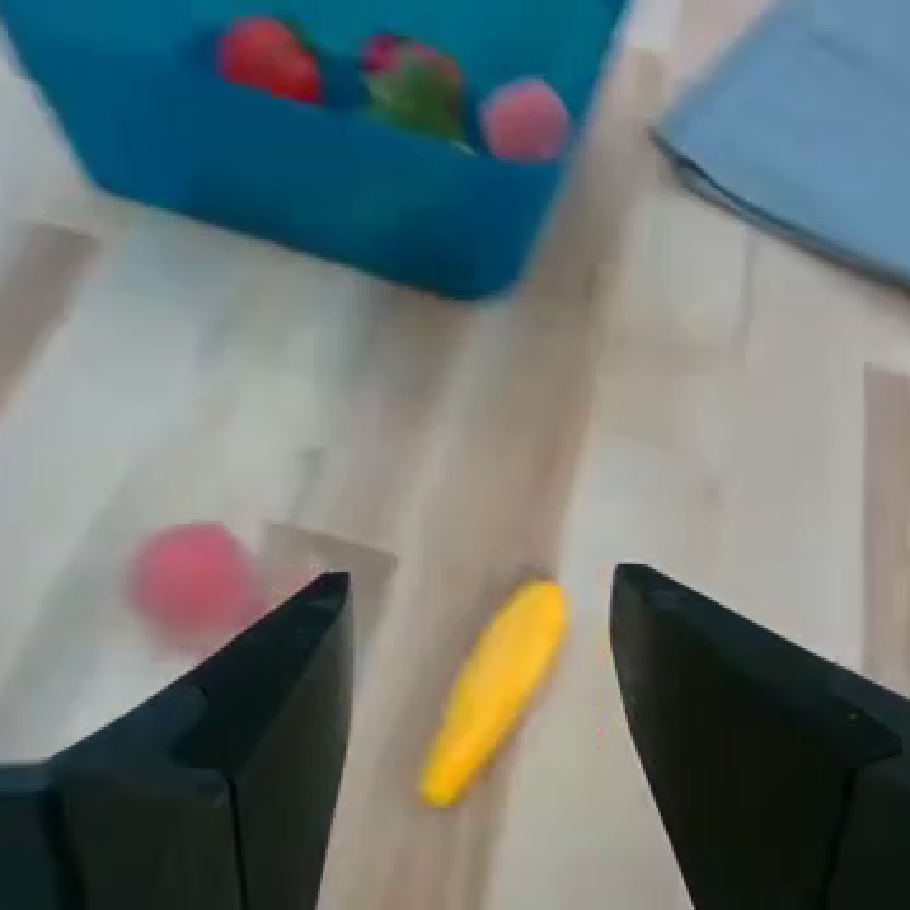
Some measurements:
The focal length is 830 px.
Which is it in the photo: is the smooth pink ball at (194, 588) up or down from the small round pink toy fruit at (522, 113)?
down
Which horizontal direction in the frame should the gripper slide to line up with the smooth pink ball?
left
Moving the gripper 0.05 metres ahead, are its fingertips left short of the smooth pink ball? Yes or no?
Yes.
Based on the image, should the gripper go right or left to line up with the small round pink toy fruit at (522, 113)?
right
